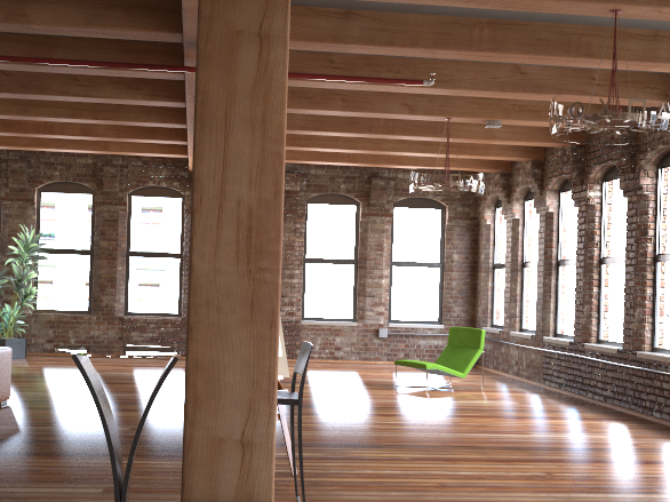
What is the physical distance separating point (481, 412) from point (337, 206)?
7129 millimetres

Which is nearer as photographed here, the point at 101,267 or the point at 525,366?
the point at 525,366

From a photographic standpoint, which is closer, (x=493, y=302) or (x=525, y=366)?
(x=525, y=366)

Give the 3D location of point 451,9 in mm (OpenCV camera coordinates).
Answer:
(872, -1815, 7694)

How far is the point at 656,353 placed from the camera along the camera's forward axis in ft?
34.8

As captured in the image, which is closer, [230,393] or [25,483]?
[230,393]

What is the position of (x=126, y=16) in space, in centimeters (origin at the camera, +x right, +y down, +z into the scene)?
(-155, -174, 752)

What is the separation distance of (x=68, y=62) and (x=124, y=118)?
3.59m

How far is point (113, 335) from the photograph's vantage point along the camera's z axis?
16472 millimetres

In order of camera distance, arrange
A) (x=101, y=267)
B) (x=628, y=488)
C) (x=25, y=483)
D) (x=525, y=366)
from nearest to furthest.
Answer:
1. (x=25, y=483)
2. (x=628, y=488)
3. (x=525, y=366)
4. (x=101, y=267)

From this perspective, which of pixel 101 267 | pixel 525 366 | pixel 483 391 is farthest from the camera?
pixel 101 267

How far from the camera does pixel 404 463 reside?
738 centimetres

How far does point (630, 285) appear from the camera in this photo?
11204mm

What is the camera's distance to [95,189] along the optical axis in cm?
1647

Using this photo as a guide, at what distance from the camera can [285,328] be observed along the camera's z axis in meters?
16.9

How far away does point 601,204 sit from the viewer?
12482mm

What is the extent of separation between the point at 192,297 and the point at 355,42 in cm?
493

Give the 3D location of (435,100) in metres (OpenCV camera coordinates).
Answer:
(1.06, -1.60, 10.85)

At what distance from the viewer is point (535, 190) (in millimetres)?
14157

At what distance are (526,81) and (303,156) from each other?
19.8 ft

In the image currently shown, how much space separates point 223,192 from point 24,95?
25.6ft

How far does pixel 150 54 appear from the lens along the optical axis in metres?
8.99

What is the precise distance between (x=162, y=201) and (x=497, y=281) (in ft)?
18.7
